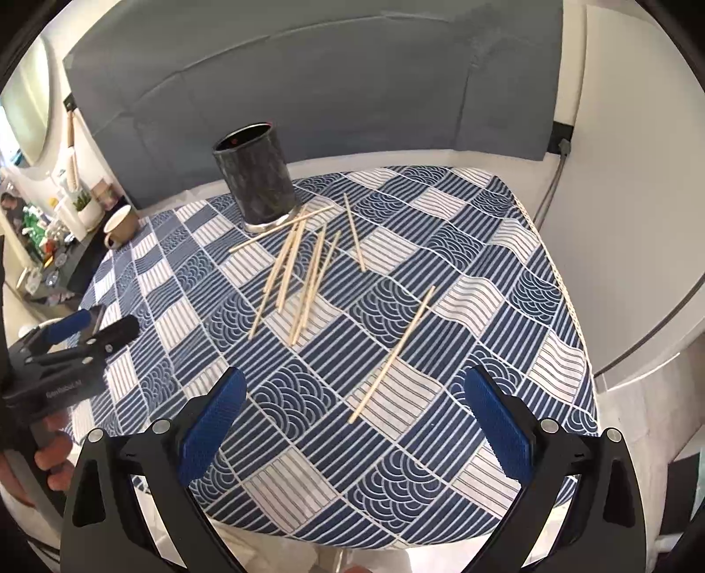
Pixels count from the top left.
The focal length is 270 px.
### hey which is further back, point (x=293, y=372) or point (x=292, y=152)
[a] point (x=292, y=152)
[b] point (x=293, y=372)
[a] point (x=292, y=152)

### Kindly provide the distance between point (x=293, y=372) and point (x=332, y=407).
[a] 2.4 inches
[b] 6.0 inches
[c] 3.8 inches
[d] 9.7 inches
[a] 2.4 inches

### Estimate the camera's range to point (x=257, y=463).
[a] 9.1 inches
[b] 15.6 inches
[a] 9.1 inches

### the camera and point (x=569, y=388) more than 20 inches apart?
[a] Yes
[b] No
[b] No

### Given point (x=363, y=302) and point (x=455, y=228), return the one closer to the camera.
[a] point (x=455, y=228)
[b] point (x=363, y=302)
[b] point (x=363, y=302)

### Determine whether point (x=332, y=407) is positioned at a distance of less than 22 inches from the camera.
[a] No
[b] Yes
[b] Yes

